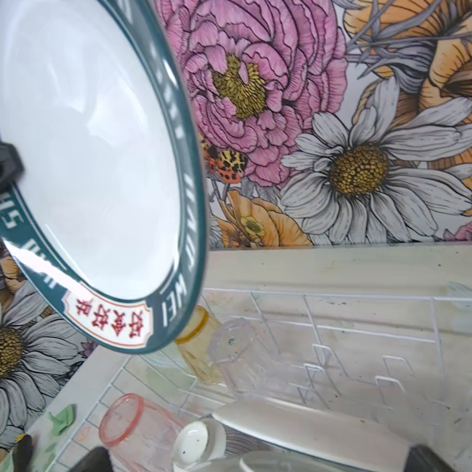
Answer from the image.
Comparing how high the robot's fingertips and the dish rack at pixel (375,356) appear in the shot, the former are lower.
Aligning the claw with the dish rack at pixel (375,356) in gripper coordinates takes 16 cm right and 19 cm down.
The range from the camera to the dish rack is 43 cm.
